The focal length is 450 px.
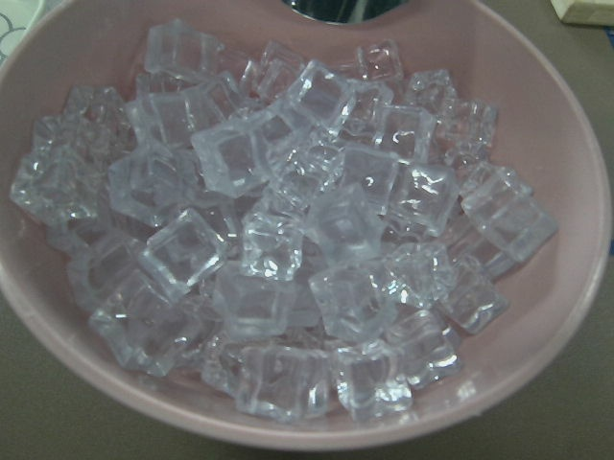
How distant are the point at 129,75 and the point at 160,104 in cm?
2.5

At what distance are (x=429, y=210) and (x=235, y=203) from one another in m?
0.079

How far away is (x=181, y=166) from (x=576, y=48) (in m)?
0.325

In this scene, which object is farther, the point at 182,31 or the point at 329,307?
the point at 182,31

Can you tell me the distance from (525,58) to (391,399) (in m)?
0.139

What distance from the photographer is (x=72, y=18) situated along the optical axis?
162mm

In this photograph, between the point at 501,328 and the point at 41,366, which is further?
the point at 41,366

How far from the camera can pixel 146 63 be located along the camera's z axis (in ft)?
0.627

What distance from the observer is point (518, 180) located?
17.7cm

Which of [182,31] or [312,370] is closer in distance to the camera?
[312,370]

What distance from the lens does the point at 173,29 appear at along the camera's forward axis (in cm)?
19.2

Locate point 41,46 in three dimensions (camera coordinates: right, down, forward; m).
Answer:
(-0.092, -0.065, 0.154)

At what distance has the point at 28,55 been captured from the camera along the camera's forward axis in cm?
14.9

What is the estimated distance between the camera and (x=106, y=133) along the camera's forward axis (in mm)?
167

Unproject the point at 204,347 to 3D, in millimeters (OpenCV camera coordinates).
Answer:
(-34, 38, 148)

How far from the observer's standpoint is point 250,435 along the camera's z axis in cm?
10.0

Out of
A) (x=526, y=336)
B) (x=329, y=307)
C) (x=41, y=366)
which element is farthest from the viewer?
(x=41, y=366)

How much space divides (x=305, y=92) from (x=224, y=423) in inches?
5.63

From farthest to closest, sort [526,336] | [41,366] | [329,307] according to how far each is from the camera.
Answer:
[41,366] > [329,307] > [526,336]

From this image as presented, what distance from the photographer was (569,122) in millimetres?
162

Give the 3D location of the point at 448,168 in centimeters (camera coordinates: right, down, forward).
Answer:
(6.0, -2.8, 19.1)

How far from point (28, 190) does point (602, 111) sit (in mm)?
343

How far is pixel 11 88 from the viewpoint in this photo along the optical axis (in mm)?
143
